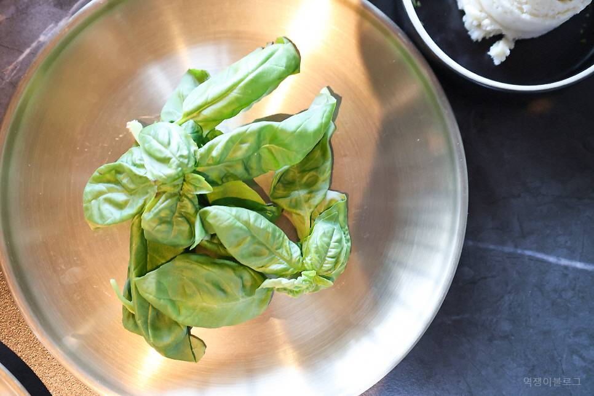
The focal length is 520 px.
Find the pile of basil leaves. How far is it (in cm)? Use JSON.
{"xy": [221, 205], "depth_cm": 25.6}
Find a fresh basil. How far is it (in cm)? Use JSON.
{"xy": [154, 318], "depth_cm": 25.2}
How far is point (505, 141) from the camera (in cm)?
31.1
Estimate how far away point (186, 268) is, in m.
0.247
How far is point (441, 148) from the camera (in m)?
0.280
